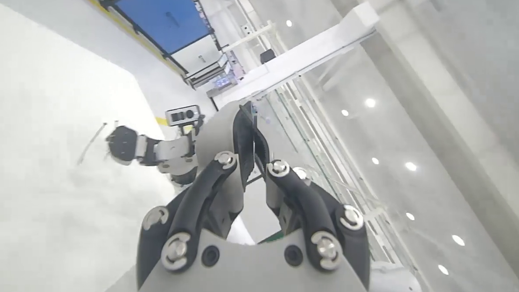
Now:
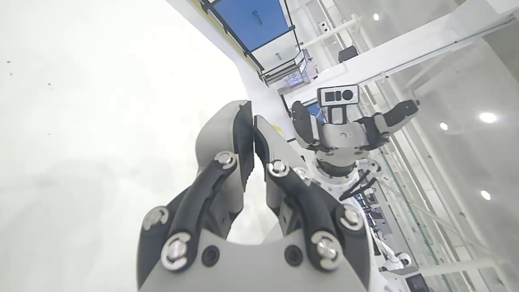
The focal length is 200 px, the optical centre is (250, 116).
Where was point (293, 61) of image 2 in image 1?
[217, 64]
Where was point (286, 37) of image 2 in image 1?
[206, 40]
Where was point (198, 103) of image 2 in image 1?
[68, 121]
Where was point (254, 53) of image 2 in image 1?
[174, 55]
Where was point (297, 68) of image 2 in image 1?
[222, 70]
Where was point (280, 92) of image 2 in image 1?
[209, 94]
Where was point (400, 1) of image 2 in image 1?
[303, 10]
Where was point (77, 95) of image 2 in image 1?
out of view
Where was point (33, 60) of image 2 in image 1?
out of view
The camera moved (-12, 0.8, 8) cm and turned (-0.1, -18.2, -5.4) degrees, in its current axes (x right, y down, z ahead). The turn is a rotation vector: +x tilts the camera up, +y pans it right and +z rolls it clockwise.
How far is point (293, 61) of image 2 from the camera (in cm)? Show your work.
In image 1: (217, 64)
Lens distortion: small
With the camera's turn undone = (217, 64) rotated by (0.1, 18.2, 5.4) degrees = (286, 64)
Parallax in x = 286 - 293 = -7 px, too small to triangulate
Estimated depth ≈ 419.6 cm
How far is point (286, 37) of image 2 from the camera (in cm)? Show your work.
In image 1: (206, 40)
Lens distortion: small
With the camera's turn undone = (206, 40) rotated by (0.1, 18.2, 5.4) degrees = (277, 40)
Parallax in x = 277 - 286 = -9 px, too small to triangulate
Estimated depth ≈ 349.5 cm
